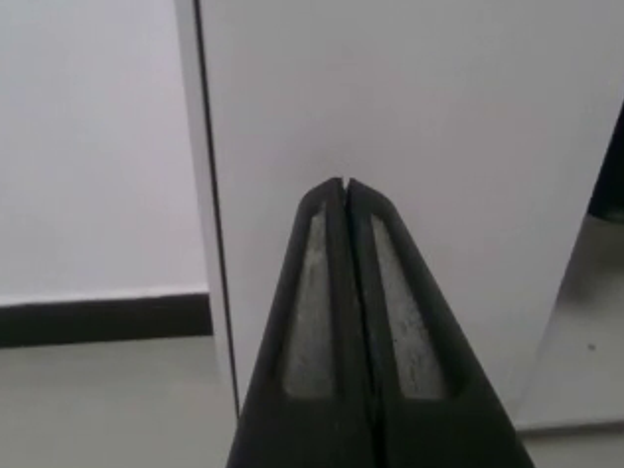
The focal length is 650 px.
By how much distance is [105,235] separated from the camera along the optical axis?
75.7 centimetres

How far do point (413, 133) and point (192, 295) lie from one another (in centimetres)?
49.7

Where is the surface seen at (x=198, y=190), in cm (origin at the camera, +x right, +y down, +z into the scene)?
(-6.6, -2.5, 38.0)

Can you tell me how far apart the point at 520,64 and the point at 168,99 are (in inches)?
15.46

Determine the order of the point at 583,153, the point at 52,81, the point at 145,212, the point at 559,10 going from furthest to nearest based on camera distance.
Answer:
the point at 145,212
the point at 52,81
the point at 583,153
the point at 559,10

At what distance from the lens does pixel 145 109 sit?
0.663m

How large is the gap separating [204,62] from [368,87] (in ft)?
0.295

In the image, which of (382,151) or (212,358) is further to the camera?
(212,358)

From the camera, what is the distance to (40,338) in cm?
82.7

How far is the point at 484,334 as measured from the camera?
0.510 metres

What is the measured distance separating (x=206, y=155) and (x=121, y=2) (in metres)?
0.307

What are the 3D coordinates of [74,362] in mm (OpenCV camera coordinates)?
(-305, 165, 830)

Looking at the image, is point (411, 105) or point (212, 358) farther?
point (212, 358)

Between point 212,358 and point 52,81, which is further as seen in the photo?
point 212,358

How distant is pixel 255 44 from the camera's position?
1.089 ft

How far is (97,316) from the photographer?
817 mm

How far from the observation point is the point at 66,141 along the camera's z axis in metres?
0.675

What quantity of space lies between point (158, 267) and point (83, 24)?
30.6cm

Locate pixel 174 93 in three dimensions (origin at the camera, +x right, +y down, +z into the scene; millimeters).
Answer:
(-137, -141, 650)

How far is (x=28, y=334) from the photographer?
0.821m

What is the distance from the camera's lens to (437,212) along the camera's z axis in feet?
1.387

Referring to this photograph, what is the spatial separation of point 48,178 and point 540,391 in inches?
21.91

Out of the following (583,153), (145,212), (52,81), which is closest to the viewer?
(583,153)
